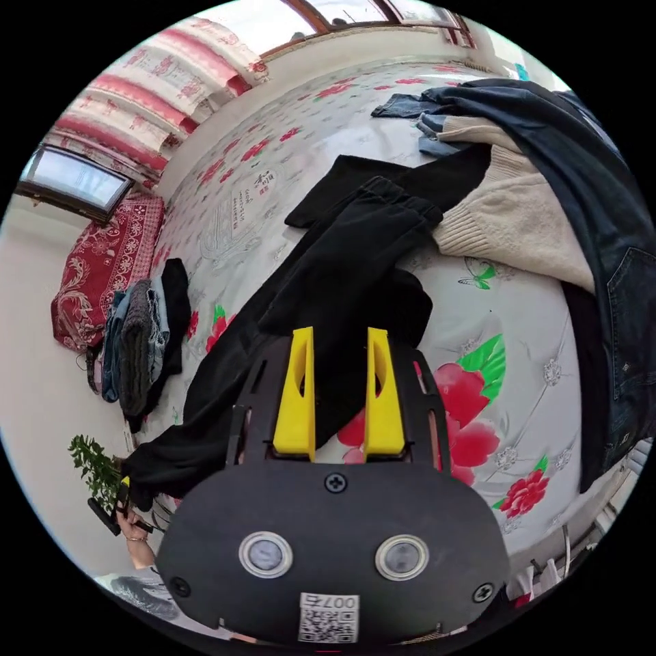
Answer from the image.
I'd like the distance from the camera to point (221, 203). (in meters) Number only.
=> 0.804
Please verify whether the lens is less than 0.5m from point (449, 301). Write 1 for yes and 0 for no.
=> 1
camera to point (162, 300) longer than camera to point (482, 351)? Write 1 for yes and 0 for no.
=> 1
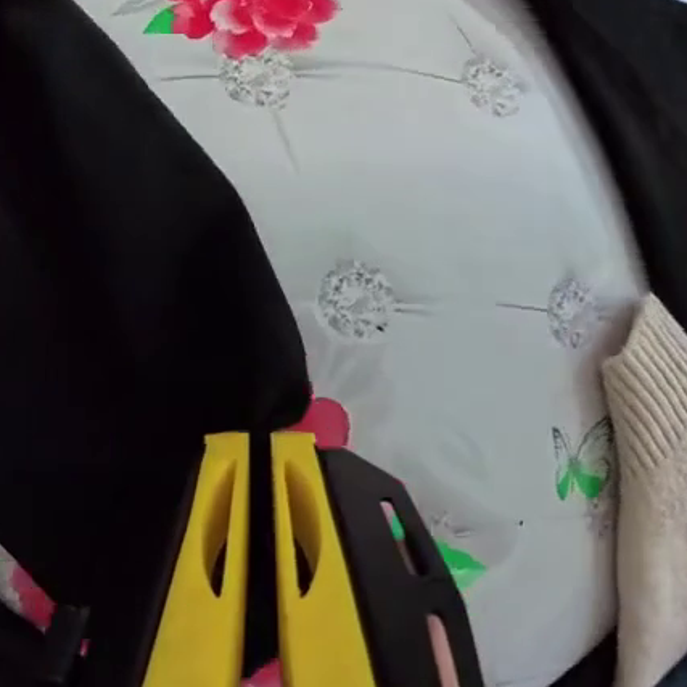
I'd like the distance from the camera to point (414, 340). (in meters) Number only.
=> 0.314
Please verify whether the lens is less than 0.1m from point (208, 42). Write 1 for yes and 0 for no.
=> 0
